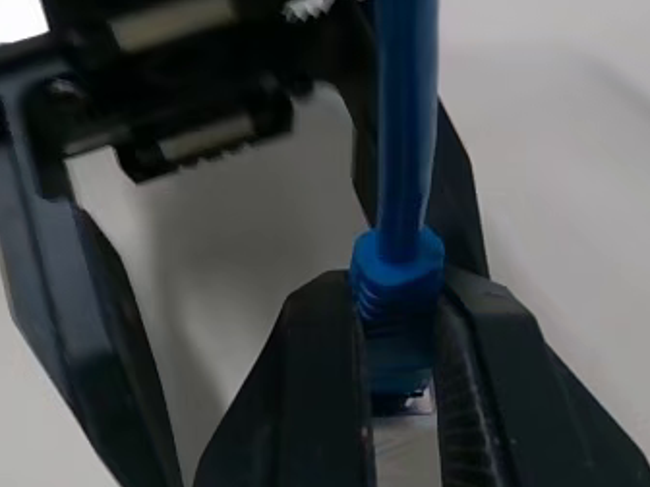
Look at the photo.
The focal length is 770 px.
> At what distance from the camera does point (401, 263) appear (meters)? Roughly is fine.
0.08 metres.
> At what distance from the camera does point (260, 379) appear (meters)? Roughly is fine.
0.07 metres.
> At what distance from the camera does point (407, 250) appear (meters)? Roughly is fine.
0.08 metres.
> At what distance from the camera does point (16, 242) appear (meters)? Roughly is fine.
0.11 metres.
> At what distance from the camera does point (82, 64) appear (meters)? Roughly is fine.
0.12 metres.
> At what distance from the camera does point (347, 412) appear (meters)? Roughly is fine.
0.07 metres.
